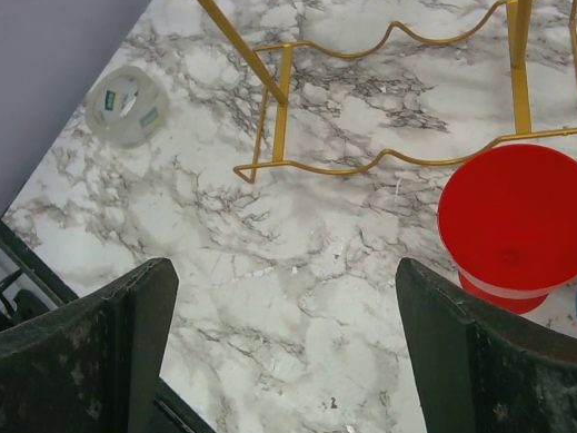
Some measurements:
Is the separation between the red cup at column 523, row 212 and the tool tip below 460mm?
Yes.

